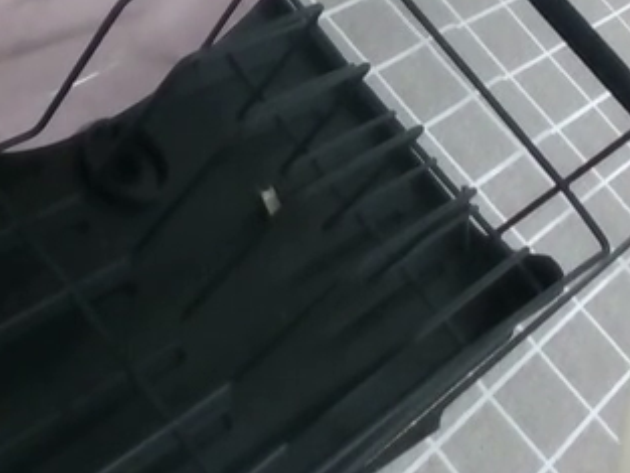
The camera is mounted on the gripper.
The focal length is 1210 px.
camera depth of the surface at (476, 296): 21.5 in
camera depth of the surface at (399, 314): 20.4 in
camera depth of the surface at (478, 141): 25.2 in
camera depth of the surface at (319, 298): 19.4 in
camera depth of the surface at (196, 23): 17.5 in
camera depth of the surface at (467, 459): 20.2 in
